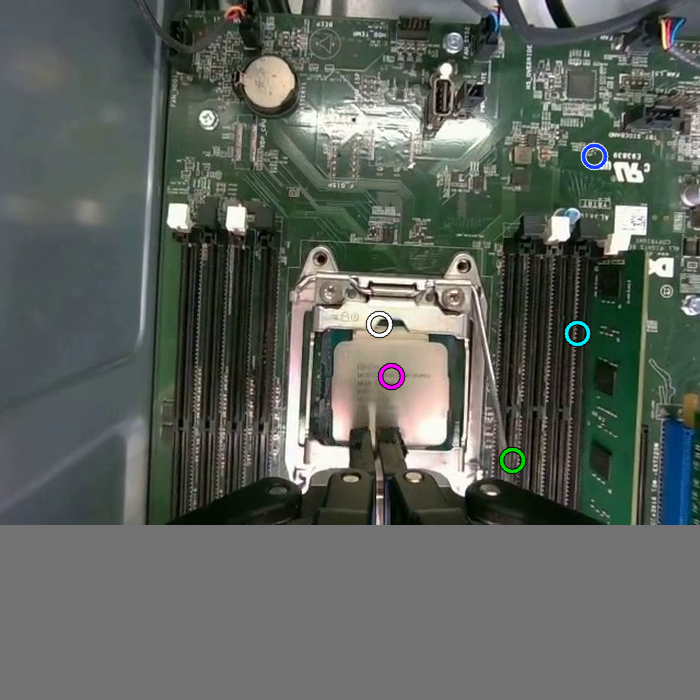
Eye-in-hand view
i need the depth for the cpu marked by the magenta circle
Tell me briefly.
It's about 6.3 inches away.
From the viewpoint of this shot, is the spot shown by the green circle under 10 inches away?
yep
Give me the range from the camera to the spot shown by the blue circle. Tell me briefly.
I'd estimate 6.7 inches.
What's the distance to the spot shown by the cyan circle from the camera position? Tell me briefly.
6.5 inches, roughly.
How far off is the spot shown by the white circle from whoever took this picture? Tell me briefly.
That's 6.4 inches.
